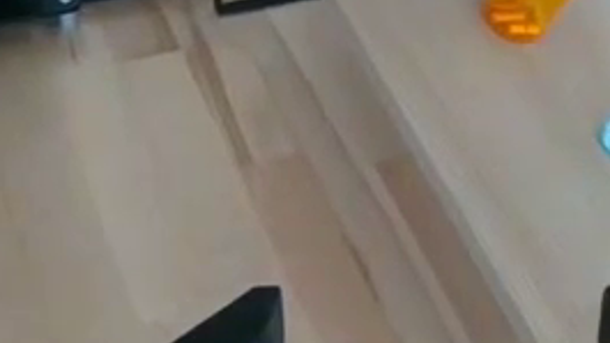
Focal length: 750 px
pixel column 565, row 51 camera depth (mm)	423
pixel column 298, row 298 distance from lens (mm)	469
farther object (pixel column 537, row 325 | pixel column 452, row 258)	pixel column 452, row 258
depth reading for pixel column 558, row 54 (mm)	421
